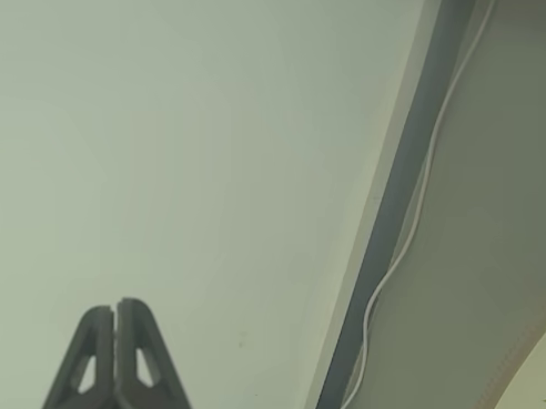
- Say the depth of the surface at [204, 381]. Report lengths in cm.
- 93.7 centimeters, roughly.
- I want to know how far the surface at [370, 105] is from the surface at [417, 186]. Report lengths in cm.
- About 14.7 centimeters, straight-line.
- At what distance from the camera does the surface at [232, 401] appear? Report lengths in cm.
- It's roughly 98.4 centimeters from the lens.
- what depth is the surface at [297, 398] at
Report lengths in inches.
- Maybe 40.7 inches.
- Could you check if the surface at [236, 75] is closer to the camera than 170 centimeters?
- yes
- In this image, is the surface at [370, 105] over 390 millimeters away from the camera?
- yes
